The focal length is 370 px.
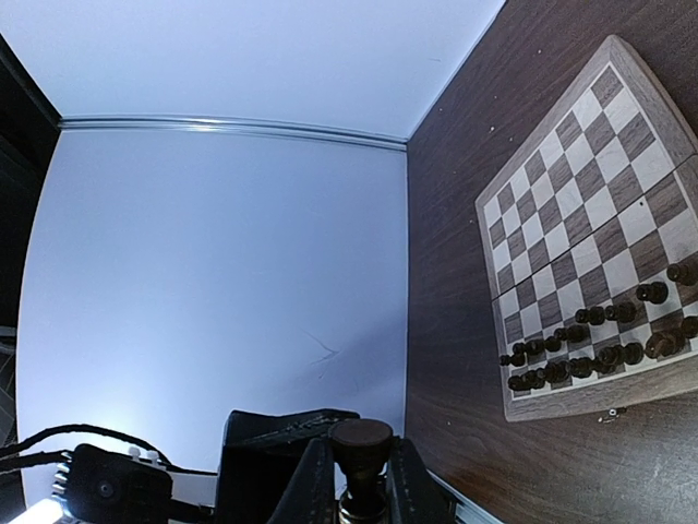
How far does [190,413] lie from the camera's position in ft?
2.241

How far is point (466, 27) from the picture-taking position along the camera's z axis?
525mm

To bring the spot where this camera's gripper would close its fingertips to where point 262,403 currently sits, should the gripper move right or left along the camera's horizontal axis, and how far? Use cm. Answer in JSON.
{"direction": "left", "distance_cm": 19.5}

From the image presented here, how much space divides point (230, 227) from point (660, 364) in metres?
0.792

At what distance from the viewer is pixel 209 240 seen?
30.65 inches

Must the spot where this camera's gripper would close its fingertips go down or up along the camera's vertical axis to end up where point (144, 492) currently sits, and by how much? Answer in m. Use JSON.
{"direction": "down", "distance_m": 0.053}

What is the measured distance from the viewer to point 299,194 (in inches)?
33.33

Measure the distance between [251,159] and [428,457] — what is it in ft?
2.452

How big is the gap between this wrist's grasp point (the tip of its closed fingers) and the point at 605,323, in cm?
25.1

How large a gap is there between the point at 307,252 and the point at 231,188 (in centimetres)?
23.4

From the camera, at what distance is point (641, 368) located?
0.667 feet

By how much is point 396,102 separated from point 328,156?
8.71 inches

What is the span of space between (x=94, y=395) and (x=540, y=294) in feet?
2.821

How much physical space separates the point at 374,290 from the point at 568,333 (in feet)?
1.854

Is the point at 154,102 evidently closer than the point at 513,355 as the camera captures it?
No

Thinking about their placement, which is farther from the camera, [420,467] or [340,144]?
[340,144]

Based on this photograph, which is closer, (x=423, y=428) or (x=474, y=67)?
(x=474, y=67)

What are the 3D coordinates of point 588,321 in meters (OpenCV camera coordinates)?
(0.183, 0.049, 0.247)

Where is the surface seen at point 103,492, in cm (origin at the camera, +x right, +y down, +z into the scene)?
(-11.0, 10.2, 11.3)

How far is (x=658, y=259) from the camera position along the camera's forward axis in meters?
0.199

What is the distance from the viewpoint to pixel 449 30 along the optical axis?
53.7 centimetres

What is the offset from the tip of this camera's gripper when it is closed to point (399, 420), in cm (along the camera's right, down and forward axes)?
(9.7, 29.7, 65.8)

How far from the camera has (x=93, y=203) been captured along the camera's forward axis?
0.733m

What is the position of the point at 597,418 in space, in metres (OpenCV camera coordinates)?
(0.215, 0.141, 0.259)

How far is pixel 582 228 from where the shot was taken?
28.1 cm

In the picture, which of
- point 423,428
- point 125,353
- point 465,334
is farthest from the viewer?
point 125,353

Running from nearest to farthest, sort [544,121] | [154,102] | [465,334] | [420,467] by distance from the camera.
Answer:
[420,467]
[544,121]
[465,334]
[154,102]
